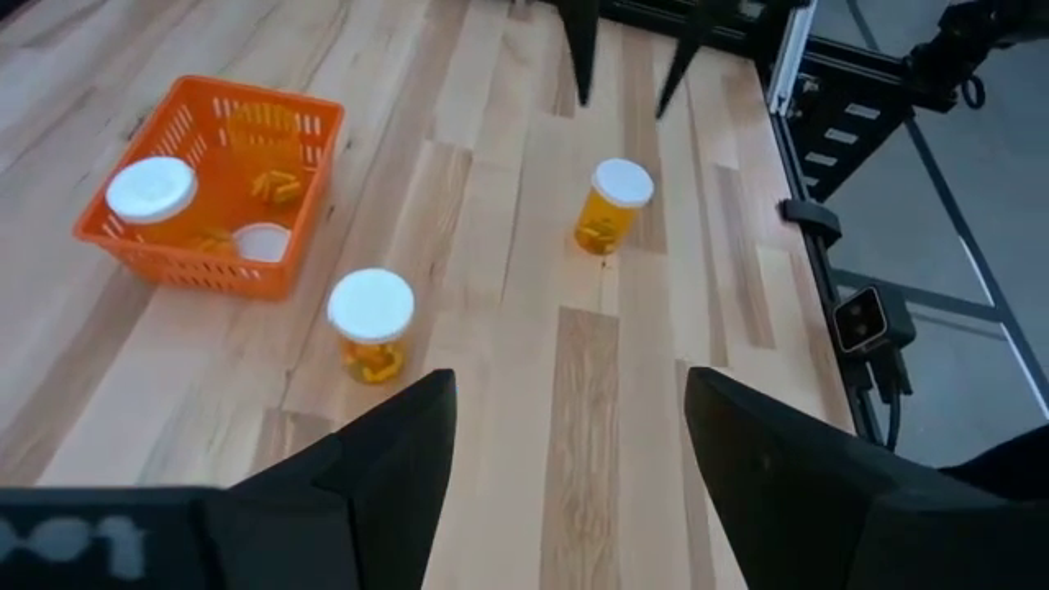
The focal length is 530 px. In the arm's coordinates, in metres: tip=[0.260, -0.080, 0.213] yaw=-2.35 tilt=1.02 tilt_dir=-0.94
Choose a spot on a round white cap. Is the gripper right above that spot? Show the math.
Round white cap: at (625, 186)
Spot straight below the gripper: (443, 582)
Error right in the picture ≈ 0.096 m
Error up in the picture ≈ 0.250 m
Picture right, in the arm's axes = (cos(yaw), sin(yaw)) = (cos(-2.35), sin(-2.35)) = (-0.703, -0.711)
Picture up, in the arm's axes = (-sin(yaw), cos(yaw)) = (0.711, -0.703)
Move = error right * picture right + error up * picture up = 0.096 * (-0.703, -0.711) + 0.250 * (0.711, -0.703) = (0.110, -0.244) m
New position = tip + move = (0.260, -0.080) + (0.110, -0.244) = (0.370, -0.324) m
Length of the move = sqrt(0.110^2 + (-0.244)^2) = 0.268 m
Lined up (within 0.02 m)? 0.268 >= 0.02, so no
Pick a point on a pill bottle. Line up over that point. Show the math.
Pill bottle: at (372, 300)
Spot straight below the gripper: (443, 582)
Error right in the picture ≈ -0.060 m
Error up in the picture ≈ 0.123 m
Picture right, in the arm's axes = (cos(yaw), sin(yaw)) = (cos(-2.35), sin(-2.35)) = (-0.703, -0.711)
Picture up, in the arm's axes = (-sin(yaw), cos(yaw)) = (0.711, -0.703)
Move = error right * picture right + error up * picture up = -0.060 * (-0.703, -0.711) + 0.123 * (0.711, -0.703) = (0.130, -0.044) m
New position = tip + move = (0.260, -0.080) + (0.130, -0.044) = (0.390, -0.124) m
Length of the move = sqrt(0.130^2 + (-0.044)^2) = 0.137 m
Already lined up (within 0.02 m)? 0.137 >= 0.02, so no
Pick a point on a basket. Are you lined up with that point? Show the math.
Basket: at (184, 131)
Spot straight below the gripper: (443, 582)
Error right in the picture ≈ -0.213 m
Error up in the picture ≈ 0.262 m
Picture right, in the arm's axes = (cos(yaw), sin(yaw)) = (cos(-2.35), sin(-2.35)) = (-0.703, -0.711)
Picture up, in the arm's axes = (-sin(yaw), cos(yaw)) = (0.711, -0.703)
Move = error right * picture right + error up * picture up = -0.213 * (-0.703, -0.711) + 0.262 * (0.711, -0.703) = (0.336, -0.033) m
New position = tip + move = (0.260, -0.080) + (0.336, -0.033) = (0.596, -0.113) m
Length of the move = sqrt(0.336^2 + (-0.033)^2) = 0.338 m
Lined up (within 0.02 m)? 0.338 >= 0.02, so no
